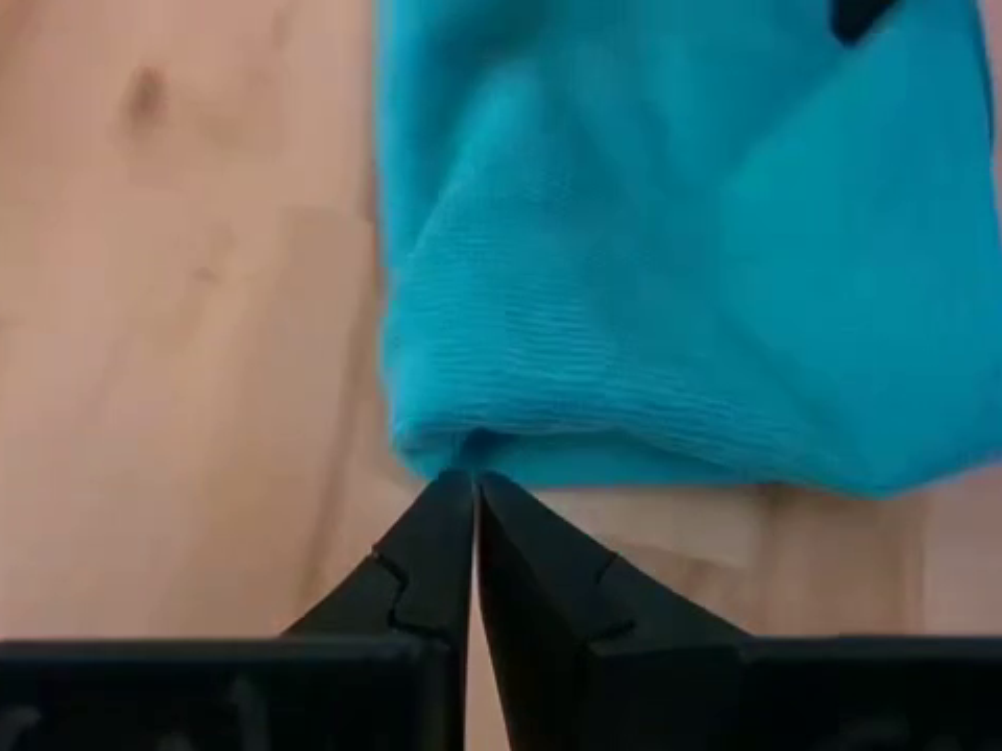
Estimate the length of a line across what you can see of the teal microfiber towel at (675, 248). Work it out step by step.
Actual size: about 13.6 cm
Endpoints: (385, 248), (1000, 248)
Size in the image = 1000 - 385 = 615 px
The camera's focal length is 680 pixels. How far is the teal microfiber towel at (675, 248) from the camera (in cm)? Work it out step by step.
Distance = focal length * actual size / size in the image = 680 * 13.6 / 615 = 15.0 cm
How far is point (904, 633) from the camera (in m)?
0.156
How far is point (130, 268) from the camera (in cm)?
16.3
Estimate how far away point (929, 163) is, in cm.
15.1
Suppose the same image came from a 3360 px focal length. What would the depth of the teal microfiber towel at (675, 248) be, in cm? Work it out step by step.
Distance = focal length * actual size / size in the image = 3360 * 13.6 / 615 = 74.3 cm
